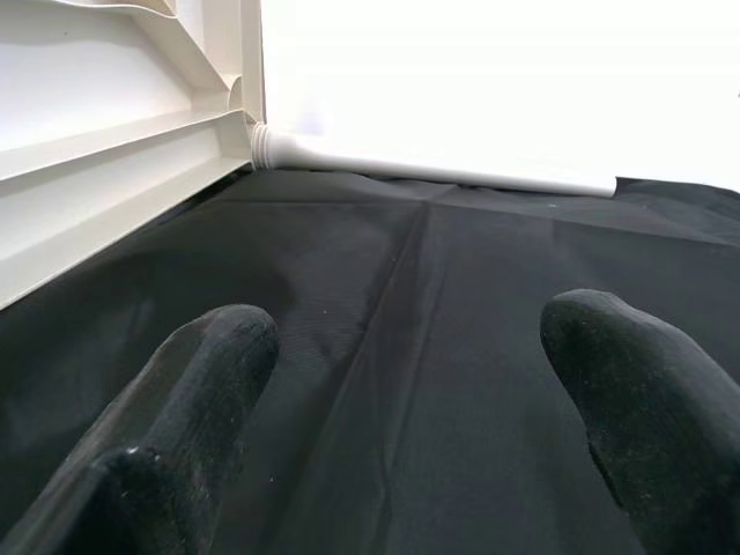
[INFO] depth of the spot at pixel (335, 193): 39.3 cm
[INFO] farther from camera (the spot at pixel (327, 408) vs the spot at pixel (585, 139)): The spot at pixel (585, 139)
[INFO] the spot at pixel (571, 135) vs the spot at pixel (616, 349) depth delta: 49.1 cm
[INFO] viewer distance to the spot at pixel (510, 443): 14.8 cm
